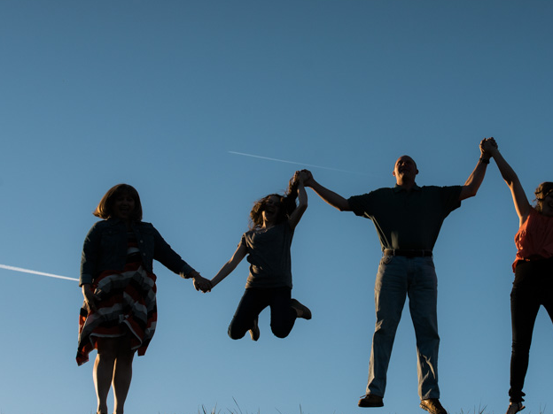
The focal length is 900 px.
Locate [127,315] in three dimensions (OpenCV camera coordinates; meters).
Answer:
(-1.49, 1.08, 9.07)

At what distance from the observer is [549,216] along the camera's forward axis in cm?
891

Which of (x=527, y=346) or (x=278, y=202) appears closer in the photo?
(x=527, y=346)

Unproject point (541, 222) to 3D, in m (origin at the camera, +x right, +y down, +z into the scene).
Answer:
(2.66, 0.15, 8.84)

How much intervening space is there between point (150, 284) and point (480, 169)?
3655 millimetres

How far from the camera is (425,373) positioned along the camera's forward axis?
8744 millimetres

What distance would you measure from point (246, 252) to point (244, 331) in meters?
0.90

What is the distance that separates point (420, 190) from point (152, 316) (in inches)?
120

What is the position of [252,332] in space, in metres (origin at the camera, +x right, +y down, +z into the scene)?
(-0.27, 1.41, 10.15)

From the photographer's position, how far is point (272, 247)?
1003 cm

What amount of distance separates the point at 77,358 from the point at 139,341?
0.67 meters

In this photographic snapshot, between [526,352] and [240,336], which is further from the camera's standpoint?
[240,336]

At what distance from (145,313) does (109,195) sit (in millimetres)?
1298

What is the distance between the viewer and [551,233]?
28.6 feet

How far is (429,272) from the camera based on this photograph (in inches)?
350

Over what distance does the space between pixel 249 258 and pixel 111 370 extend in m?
2.00

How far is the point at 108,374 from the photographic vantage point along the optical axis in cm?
904

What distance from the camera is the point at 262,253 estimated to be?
32.9ft

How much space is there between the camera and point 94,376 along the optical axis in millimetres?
9014

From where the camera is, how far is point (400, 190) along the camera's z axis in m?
9.37
